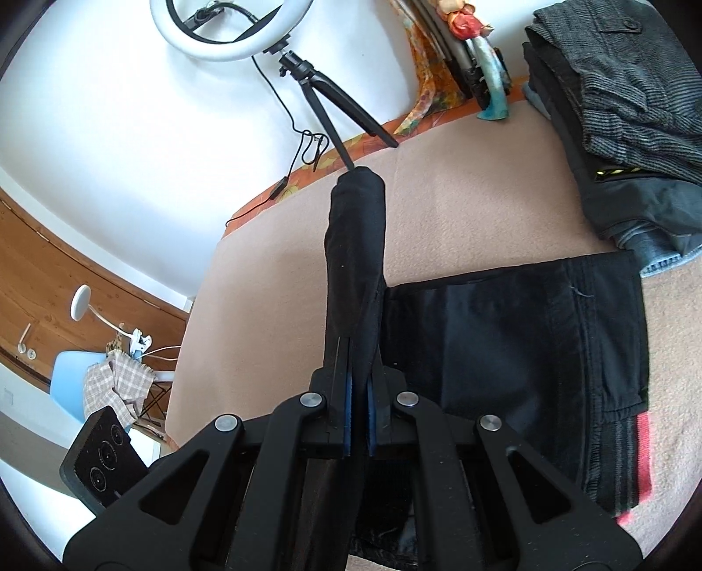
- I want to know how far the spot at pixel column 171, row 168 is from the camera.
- 53.6 centimetres.
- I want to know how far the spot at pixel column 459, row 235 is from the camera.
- 23.1 centimetres.
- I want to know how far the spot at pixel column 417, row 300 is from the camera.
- 20.5 centimetres.
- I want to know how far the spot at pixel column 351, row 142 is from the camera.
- 44.5 centimetres.
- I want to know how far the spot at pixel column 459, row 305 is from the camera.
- 18.3 centimetres.
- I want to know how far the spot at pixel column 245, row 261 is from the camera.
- 48.4 centimetres.
